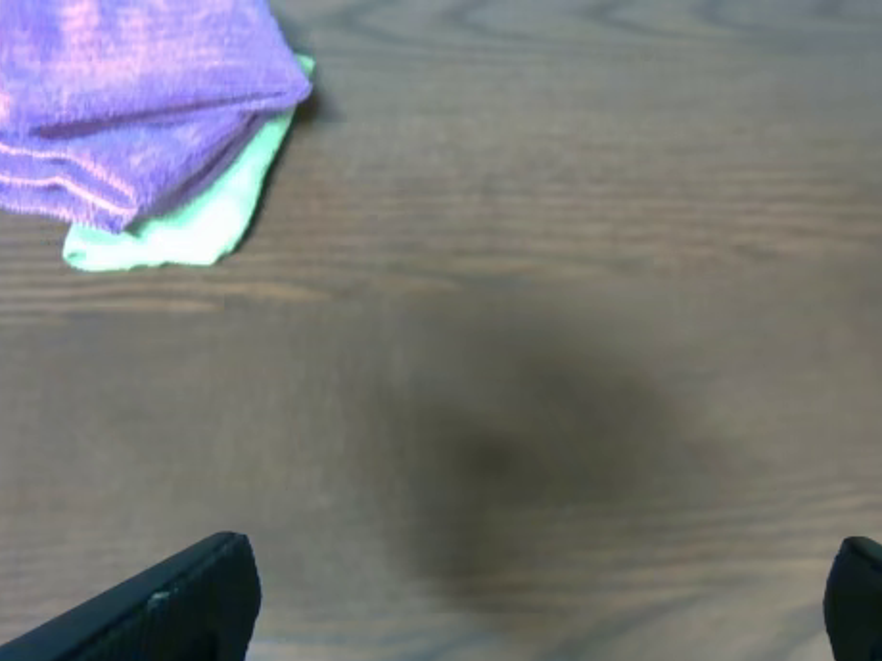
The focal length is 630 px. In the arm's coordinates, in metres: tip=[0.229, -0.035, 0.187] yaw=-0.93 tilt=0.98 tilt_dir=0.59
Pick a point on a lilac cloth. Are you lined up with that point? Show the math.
Lilac cloth: pixel (116, 104)
Going straight down, the gripper lands at: (497, 653)
Error right in the picture ≈ -0.203 m
Error up in the picture ≈ 0.241 m
Picture right, in the arm's axes = (cos(yaw), sin(yaw)) = (cos(-0.93), sin(-0.93)) = (0.598, -0.802)
Picture up, in the arm's axes = (-sin(yaw), cos(yaw)) = (0.802, 0.598)
Move = error right * picture right + error up * picture up = -0.203 * (0.598, -0.802) + 0.241 * (0.802, 0.598) = (0.072, 0.307) m
Target = tip + move = (0.229, -0.035) + (0.072, 0.307) = (0.301, 0.272) m
Length of the move = sqrt(0.072^2 + 0.307^2) = 0.315 m
Lined up (within 0.02 m)? 0.315 >= 0.02, so no
